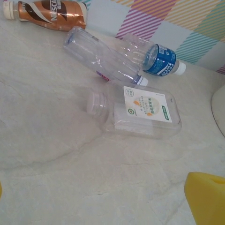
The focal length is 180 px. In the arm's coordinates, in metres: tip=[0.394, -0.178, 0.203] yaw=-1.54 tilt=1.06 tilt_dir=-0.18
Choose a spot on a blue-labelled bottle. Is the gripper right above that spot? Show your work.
Blue-labelled bottle: at (160, 60)
Spot straight below the gripper: (42, 211)
Error right in the image ~ 0.200 m
Error up in the image ~ 0.284 m
Image right, in the arm's axes = (cos(yaw), sin(yaw)) = (cos(-1.54), sin(-1.54)) = (0.031, -1.000)
Image up, in the arm's axes = (-sin(yaw), cos(yaw)) = (1.000, 0.031)
Move = error right * image right + error up * image up = 0.200 * (0.031, -1.000) + 0.284 * (1.000, 0.031) = (0.290, -0.191) m
Goal = tip + move = (0.394, -0.178) + (0.290, -0.191) = (0.684, -0.369) m
Length of the move = sqrt(0.290**2 + (-0.191)**2) = 0.347 m
Lined up (within 0.02 m)? 0.347 >= 0.02, so no
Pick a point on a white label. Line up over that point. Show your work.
White label: at (140, 113)
Spot straight below the gripper: (42, 211)
Error right in the image ~ 0.130 m
Error up in the image ~ 0.142 m
Image right, in the arm's axes = (cos(yaw), sin(yaw)) = (cos(-1.54), sin(-1.54)) = (0.031, -1.000)
Image up, in the arm's axes = (-sin(yaw), cos(yaw)) = (1.000, 0.031)
Move = error right * image right + error up * image up = 0.130 * (0.031, -1.000) + 0.142 * (1.000, 0.031) = (0.146, -0.126) m
Goal = tip + move = (0.394, -0.178) + (0.146, -0.126) = (0.540, -0.304) m
Length of the move = sqrt(0.146**2 + (-0.126)**2) = 0.193 m
Lined up before moving (within 0.02 m)? 0.193 >= 0.02, so no
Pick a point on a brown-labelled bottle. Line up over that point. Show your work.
Brown-labelled bottle: at (49, 14)
Spot straight below the gripper: (42, 211)
Error right in the image ~ -0.041 m (as if seen from straight overhead; perspective puts the point's pixel right of the landing spot)
Error up in the image ~ 0.338 m
Image right, in the arm's axes = (cos(yaw), sin(yaw)) = (cos(-1.54), sin(-1.54)) = (0.031, -1.000)
Image up, in the arm's axes = (-sin(yaw), cos(yaw)) = (1.000, 0.031)
Move = error right * image right + error up * image up = -0.041 * (0.031, -1.000) + 0.338 * (1.000, 0.031) = (0.337, 0.051) m
Goal = tip + move = (0.394, -0.178) + (0.337, 0.051) = (0.731, -0.127) m
Length of the move = sqrt(0.337**2 + 0.051**2) = 0.341 m
Lined up before moving (within 0.02 m)? 0.341 >= 0.02, so no
